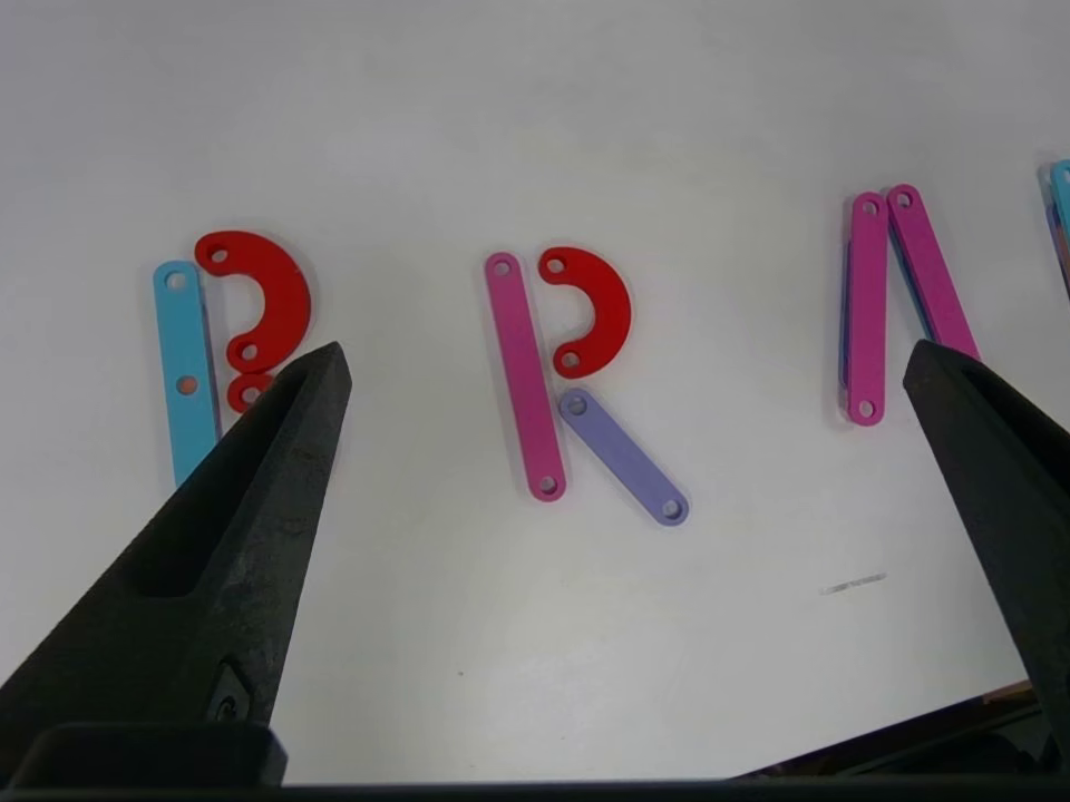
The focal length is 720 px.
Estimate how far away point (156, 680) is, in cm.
6.8
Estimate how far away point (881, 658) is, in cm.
37.3
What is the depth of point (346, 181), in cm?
37.0
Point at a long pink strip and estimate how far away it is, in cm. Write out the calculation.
Position in the image: (871, 209)
Edges: (864, 425), (868, 193)
Span in the image = √((868 - 864)² + (425 - 193)²) = 232 px
True span ≈ 13.1 cm
Depth = focal length · true span / span in the image = 720 · 13.1 / 232 = 40.7 cm
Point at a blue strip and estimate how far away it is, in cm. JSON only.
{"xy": [192, 410], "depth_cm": 33.2}
